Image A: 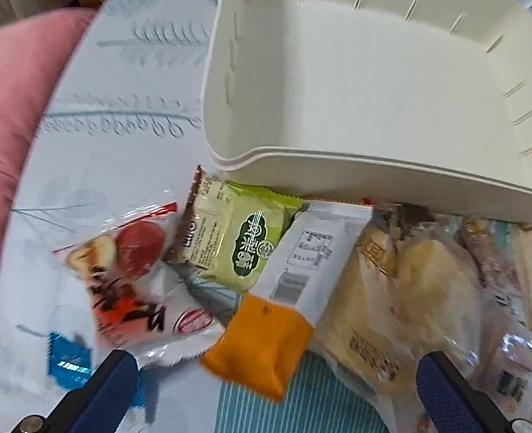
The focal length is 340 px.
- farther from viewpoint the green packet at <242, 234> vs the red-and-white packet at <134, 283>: The green packet.
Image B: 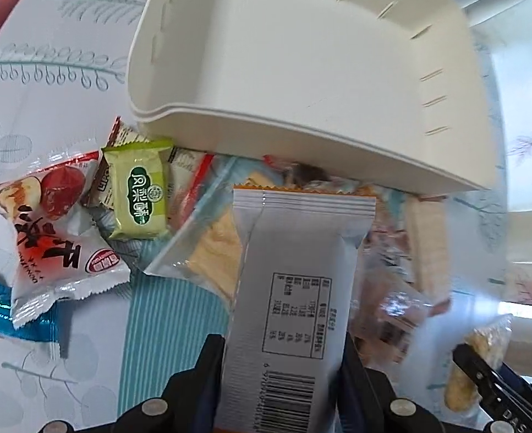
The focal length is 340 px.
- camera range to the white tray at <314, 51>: 0.332 m.
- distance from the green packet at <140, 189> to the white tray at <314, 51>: 0.234 m.
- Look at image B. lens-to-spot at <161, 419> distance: 0.065 m.
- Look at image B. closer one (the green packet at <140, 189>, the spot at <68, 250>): The spot at <68, 250>.
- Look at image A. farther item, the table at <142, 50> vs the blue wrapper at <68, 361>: The table.
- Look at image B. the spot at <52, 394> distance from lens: 0.204 m.
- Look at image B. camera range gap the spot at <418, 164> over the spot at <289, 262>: 0.141 m.
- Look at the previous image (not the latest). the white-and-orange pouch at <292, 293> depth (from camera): 0.171 m.
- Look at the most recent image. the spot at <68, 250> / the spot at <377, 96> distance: 0.339 m.
